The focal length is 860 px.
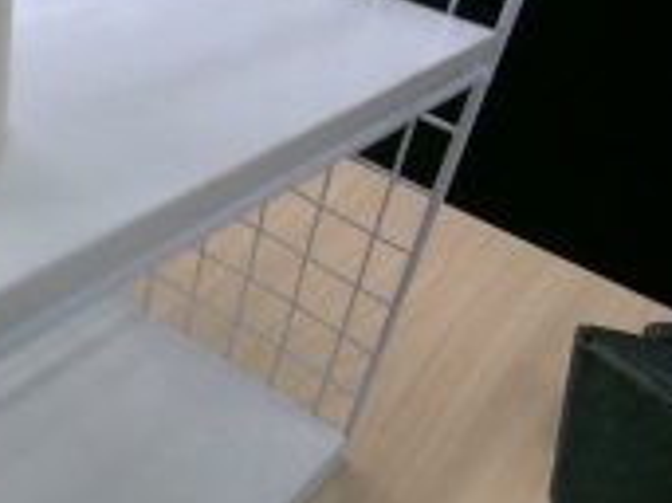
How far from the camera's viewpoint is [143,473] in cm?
33.7

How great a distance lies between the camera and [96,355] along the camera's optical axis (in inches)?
15.25

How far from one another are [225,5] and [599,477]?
20.0 cm

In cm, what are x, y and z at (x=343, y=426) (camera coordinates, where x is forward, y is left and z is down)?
(41.6, -0.3, 8.4)

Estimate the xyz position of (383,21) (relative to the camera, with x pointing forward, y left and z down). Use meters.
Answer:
(0.277, -0.013, -0.070)

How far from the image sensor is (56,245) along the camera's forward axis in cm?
13.8

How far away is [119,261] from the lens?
0.15 m

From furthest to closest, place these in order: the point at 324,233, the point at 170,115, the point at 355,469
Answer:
the point at 324,233 > the point at 355,469 > the point at 170,115

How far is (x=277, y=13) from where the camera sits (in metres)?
0.26

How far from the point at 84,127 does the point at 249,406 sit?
0.23 m

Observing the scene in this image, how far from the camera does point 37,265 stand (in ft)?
0.43

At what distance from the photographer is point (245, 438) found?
37.0 cm

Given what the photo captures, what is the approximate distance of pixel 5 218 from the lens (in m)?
0.14

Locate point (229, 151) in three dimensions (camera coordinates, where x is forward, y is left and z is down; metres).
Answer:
(0.181, 0.023, -0.021)

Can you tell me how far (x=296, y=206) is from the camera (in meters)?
0.58

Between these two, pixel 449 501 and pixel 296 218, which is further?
pixel 296 218

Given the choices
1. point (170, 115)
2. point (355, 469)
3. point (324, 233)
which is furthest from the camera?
point (324, 233)

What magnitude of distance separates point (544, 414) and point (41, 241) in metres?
0.37

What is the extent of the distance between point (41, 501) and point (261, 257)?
0.767 feet

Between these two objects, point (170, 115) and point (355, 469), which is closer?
point (170, 115)

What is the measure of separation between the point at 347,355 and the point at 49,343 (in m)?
0.16

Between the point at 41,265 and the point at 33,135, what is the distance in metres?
0.04

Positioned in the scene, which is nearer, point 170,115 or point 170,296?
point 170,115
